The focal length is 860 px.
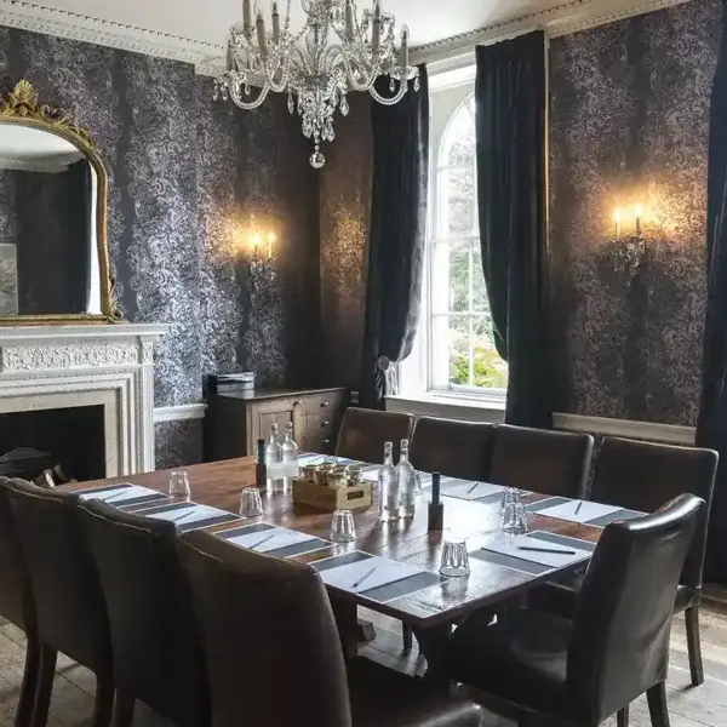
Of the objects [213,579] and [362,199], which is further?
[362,199]

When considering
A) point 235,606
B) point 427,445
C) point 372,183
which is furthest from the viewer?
point 372,183

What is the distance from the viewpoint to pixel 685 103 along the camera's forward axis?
4371 millimetres

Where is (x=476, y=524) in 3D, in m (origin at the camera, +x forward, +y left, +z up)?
(2.83, -0.37, -0.52)

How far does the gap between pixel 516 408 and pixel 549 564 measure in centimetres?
262

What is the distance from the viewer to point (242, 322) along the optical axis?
19.9 ft

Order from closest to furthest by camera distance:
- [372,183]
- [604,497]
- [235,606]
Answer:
[235,606] < [604,497] < [372,183]

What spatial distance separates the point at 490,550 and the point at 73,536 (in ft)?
3.96

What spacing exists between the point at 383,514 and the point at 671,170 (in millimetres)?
2647

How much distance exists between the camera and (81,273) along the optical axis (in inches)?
204

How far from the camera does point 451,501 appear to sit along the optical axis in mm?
3145

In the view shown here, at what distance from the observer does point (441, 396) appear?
5.87 meters

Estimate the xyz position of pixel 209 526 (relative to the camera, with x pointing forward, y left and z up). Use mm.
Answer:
(2760, 493, -520)

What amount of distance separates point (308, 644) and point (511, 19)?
4.22 meters

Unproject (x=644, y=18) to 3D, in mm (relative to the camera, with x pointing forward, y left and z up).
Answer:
(4504, -1461, 1795)

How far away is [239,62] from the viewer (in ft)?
10.6

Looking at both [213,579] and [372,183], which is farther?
[372,183]

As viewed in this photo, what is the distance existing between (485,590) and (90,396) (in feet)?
11.8

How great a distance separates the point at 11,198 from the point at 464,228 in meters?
2.81

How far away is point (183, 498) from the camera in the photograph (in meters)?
3.16

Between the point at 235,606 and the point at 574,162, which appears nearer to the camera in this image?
the point at 235,606

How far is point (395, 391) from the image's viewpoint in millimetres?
5965

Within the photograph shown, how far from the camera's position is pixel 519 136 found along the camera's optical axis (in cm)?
494
